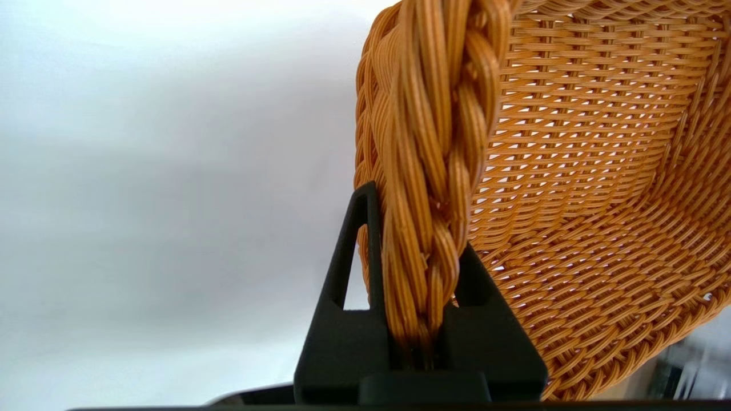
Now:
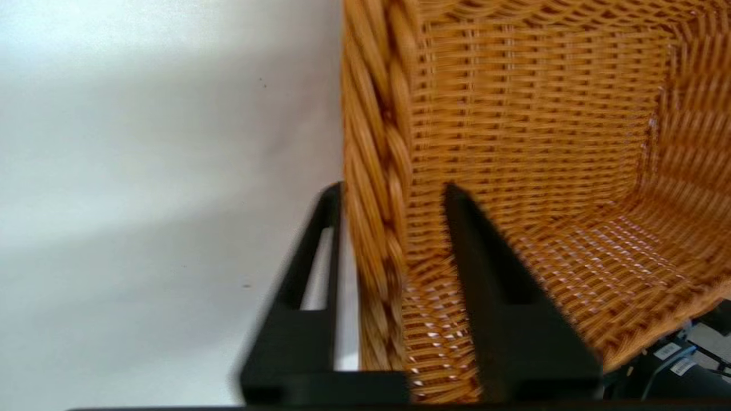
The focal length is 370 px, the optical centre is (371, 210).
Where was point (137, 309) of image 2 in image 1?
[198, 223]
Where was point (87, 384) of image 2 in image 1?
[150, 265]
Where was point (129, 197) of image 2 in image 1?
[223, 155]
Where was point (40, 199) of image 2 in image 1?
[184, 141]
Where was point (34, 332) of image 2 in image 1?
[143, 217]
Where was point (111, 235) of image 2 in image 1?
[205, 172]
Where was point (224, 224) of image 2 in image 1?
[261, 187]
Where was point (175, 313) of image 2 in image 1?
[216, 234]
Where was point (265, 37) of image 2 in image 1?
[311, 98]
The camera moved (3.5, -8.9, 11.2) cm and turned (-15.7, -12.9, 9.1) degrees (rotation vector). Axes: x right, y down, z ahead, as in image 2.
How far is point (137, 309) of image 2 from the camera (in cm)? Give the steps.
Match in image 1: (198, 223)
Lens distortion: small
With the camera's turn undone = (198, 223) rotated by (15.7, 12.9, -9.1) degrees = (285, 142)
Parallax in y = 142 - 309 = -167 px
Pixels from centre = 142 - 210 = -68 px
Depth = (focal length * move down - pixels from centre * move ahead) / parallax = (370 * (-8.9) - (-68) * 11.2) / (-167) = (-3293 - (-761.6)) / (-167) = -2531.4 / (-167) = 15.2 cm
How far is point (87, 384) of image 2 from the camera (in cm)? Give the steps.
Match in image 1: (150, 265)
Lens distortion: small
With the camera's turn undone = (150, 265) rotated by (15.7, 12.9, -9.1) degrees = (255, 187)
Parallax in y = 187 - 384 = -197 px
Pixels from centre = 187 - 210 = -23 px
Depth = (focal length * move down - pixels from centre * move ahead) / parallax = (370 * (-8.9) - (-23) * 11.2) / (-197) = (-3293 - (-257.6)) / (-197) = -3035.4 / (-197) = 15.4 cm
